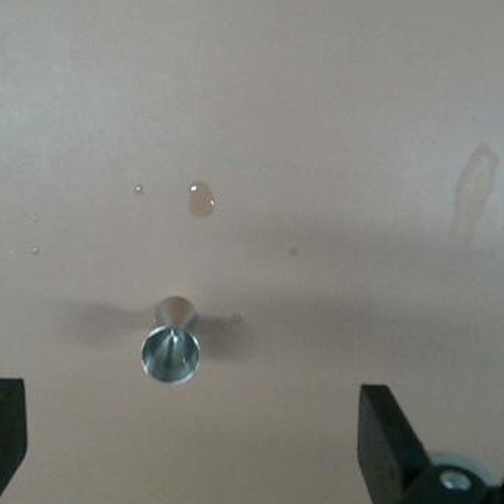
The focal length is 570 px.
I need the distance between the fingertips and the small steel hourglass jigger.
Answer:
Distance from the claw tips to the small steel hourglass jigger is estimated at 319 mm.
